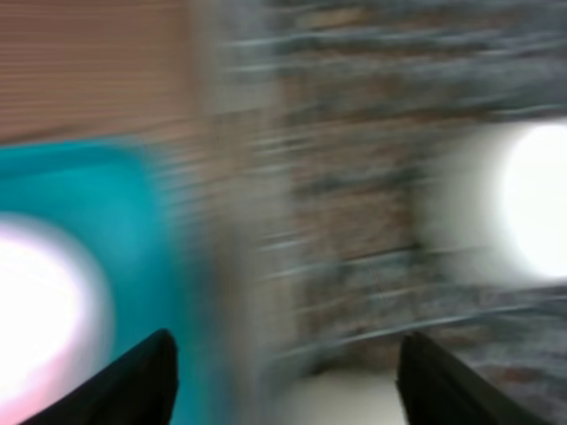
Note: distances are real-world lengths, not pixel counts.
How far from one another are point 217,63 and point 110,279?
16.4cm

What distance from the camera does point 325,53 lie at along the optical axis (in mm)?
284

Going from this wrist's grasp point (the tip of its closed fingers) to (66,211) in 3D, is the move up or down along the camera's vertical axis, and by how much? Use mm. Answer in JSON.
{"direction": "up", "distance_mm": 35}

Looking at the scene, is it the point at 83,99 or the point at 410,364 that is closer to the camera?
the point at 410,364

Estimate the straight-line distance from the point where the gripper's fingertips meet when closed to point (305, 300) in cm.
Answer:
17.8

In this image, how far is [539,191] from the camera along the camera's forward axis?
0.725ft

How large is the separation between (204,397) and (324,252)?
4.89 inches

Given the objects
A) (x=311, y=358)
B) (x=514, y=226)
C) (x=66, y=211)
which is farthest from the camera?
(x=311, y=358)

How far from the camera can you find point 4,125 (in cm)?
23.7

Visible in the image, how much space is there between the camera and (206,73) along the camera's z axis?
0.27 metres

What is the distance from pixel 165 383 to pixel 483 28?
34.1 cm

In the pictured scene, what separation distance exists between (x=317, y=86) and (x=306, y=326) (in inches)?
6.85

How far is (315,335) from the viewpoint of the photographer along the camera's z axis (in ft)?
0.88

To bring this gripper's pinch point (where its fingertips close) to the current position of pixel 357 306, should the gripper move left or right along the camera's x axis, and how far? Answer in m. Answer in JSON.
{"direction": "right", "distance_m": 0.053}

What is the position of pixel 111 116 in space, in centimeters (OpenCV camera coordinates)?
(-11.4, -6.4, 25.4)

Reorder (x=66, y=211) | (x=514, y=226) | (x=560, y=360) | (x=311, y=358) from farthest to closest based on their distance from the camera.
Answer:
(x=560, y=360) > (x=311, y=358) > (x=66, y=211) > (x=514, y=226)

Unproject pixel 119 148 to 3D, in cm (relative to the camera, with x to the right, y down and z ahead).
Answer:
(-10.7, -4.2, 25.2)

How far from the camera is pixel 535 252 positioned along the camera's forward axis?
21.9 centimetres

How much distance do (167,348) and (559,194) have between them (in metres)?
0.24

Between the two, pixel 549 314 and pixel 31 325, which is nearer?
pixel 31 325

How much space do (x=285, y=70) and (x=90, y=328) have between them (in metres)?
0.22

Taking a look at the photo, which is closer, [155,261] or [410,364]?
[410,364]

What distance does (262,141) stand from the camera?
0.28 metres

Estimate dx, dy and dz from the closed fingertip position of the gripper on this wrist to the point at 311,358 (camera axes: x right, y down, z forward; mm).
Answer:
(19, 67, 171)

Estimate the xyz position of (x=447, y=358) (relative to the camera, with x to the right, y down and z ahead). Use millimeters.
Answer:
(33, 30, 78)

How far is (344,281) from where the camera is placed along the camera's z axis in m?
0.28

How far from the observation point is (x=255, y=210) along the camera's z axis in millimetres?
269
